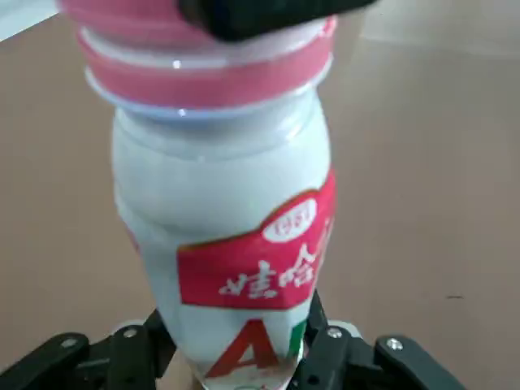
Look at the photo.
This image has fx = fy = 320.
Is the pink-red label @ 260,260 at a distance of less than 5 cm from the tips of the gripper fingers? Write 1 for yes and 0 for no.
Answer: 0
